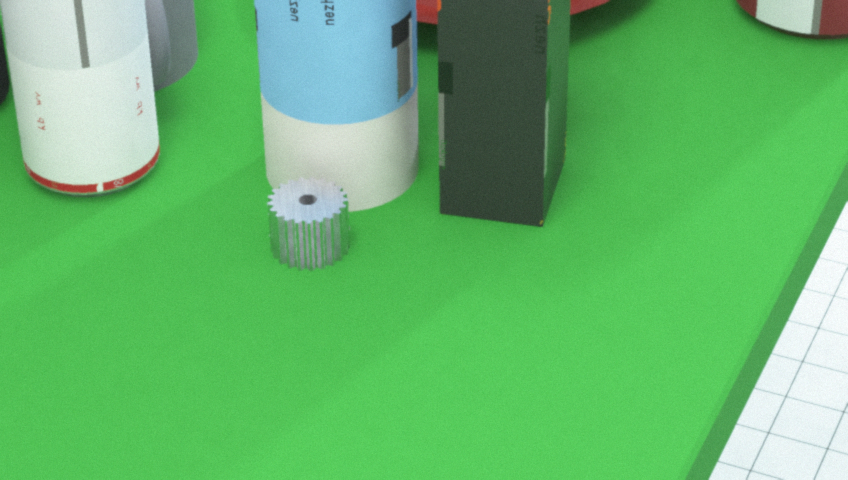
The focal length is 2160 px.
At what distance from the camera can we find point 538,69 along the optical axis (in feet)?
2.538

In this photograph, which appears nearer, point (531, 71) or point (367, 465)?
point (367, 465)

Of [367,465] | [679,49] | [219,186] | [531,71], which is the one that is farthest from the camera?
[679,49]

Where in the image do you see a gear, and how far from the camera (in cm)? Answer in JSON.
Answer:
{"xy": [309, 223], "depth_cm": 78.2}

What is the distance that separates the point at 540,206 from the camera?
809 mm

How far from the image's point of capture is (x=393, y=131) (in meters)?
0.813

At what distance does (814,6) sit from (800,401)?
957mm

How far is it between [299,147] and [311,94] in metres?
0.026

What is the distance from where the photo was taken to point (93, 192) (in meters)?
0.829

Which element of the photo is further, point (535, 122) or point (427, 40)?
point (427, 40)

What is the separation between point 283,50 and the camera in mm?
789

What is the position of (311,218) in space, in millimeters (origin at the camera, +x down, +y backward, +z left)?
(-8, -785, 41)

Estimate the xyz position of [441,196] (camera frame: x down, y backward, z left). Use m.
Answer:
(-0.016, -0.817, -0.007)

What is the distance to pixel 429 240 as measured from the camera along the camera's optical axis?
31.87 inches

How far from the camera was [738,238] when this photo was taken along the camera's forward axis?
2.651 ft

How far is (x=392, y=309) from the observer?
776 mm

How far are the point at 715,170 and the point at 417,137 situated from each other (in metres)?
0.117

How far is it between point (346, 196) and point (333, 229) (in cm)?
1.5
